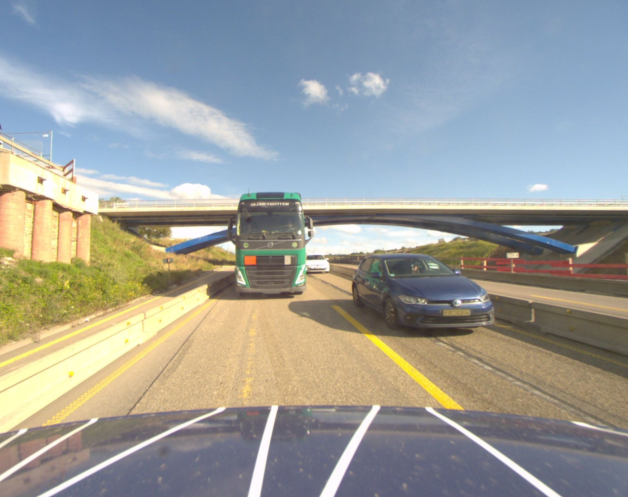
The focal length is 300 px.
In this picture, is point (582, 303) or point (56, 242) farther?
point (56, 242)

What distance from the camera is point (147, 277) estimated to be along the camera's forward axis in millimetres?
12794

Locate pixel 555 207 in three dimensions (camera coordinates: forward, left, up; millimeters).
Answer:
(45447, -32106, 5397)

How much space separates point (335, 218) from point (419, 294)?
122 ft

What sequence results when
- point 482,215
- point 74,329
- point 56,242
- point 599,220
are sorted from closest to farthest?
point 74,329, point 56,242, point 482,215, point 599,220

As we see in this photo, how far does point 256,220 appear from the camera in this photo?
11.2 meters

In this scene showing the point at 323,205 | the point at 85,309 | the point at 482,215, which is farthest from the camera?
the point at 482,215

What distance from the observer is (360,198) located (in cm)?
4122

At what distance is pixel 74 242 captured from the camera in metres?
14.8

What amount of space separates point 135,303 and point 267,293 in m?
4.58

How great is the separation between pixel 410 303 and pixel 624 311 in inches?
261

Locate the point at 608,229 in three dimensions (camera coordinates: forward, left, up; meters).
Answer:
(50.49, -42.71, 2.67)

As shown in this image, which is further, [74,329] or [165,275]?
[165,275]

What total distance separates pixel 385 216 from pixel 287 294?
34608mm

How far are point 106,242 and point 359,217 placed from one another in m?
32.2

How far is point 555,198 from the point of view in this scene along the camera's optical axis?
4572cm

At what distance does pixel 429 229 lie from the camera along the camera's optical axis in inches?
2083

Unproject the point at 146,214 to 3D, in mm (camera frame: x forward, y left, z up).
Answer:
(38193, 22847, 4550)

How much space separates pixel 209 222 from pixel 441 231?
37.8m

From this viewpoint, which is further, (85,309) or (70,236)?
(70,236)

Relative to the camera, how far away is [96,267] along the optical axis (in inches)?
613

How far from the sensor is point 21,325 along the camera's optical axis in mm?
5662

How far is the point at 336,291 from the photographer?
1267 centimetres
